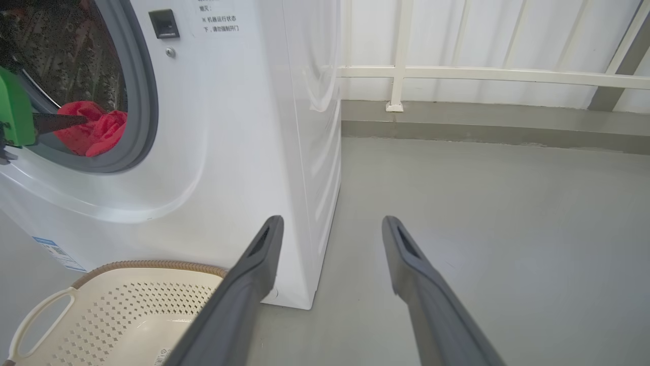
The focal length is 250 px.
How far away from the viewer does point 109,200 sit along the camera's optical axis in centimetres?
36.1

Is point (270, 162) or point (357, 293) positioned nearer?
point (270, 162)

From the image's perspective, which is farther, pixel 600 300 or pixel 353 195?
pixel 353 195

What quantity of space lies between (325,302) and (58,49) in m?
0.718

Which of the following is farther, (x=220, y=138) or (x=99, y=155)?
(x=99, y=155)

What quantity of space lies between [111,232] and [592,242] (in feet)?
3.314

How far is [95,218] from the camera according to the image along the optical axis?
0.368m

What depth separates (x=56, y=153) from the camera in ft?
1.084

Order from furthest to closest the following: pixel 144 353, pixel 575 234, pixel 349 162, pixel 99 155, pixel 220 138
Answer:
pixel 349 162 > pixel 575 234 > pixel 144 353 > pixel 99 155 > pixel 220 138

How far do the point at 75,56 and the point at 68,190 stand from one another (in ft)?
1.113

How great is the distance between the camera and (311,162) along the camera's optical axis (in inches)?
14.49

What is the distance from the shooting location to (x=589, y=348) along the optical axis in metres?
0.413

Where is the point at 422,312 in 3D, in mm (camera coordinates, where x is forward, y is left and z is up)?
(66, -25, -28)

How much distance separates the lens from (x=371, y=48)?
0.965 m

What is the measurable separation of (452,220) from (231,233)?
574 mm

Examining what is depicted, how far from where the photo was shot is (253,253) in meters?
0.083

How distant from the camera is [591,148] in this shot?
0.918 meters

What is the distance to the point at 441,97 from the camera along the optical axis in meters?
1.086

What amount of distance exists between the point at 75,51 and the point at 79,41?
0.027 metres

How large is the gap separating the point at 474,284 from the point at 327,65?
0.515 metres

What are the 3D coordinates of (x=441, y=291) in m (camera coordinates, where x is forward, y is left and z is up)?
(0.068, -0.031, -0.024)

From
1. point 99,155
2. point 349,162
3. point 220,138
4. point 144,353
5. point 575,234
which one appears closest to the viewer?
point 220,138

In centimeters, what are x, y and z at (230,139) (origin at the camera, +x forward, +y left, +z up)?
(24.3, 9.2, 6.2)
